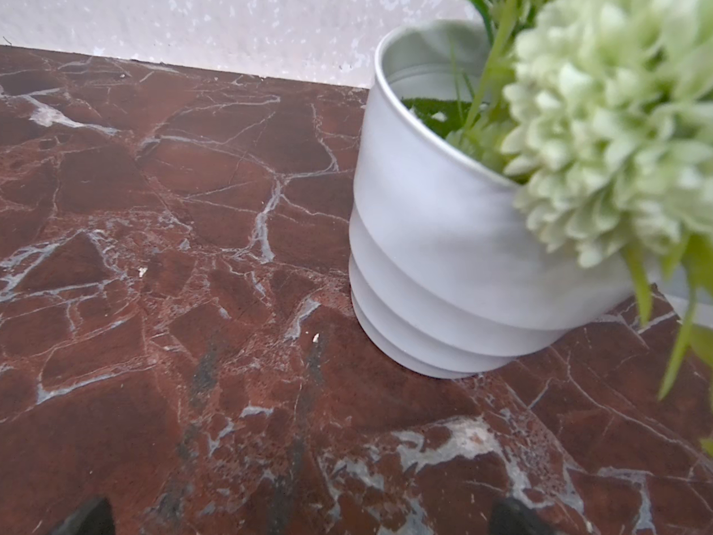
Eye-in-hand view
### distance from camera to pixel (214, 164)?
27.3 cm

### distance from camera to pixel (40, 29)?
33.0 cm

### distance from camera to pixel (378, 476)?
16.6 cm

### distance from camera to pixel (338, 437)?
17.2 cm

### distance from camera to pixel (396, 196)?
13.7 cm

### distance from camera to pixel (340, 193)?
28.9 cm

